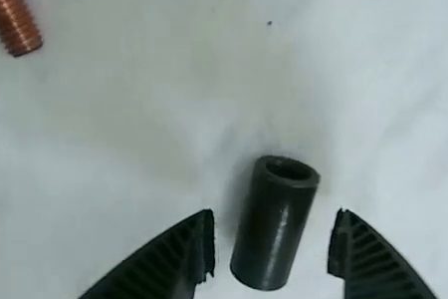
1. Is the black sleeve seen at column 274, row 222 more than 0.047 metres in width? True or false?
False
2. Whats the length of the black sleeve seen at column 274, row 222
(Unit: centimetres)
4.1
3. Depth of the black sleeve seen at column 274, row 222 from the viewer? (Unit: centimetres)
12.9
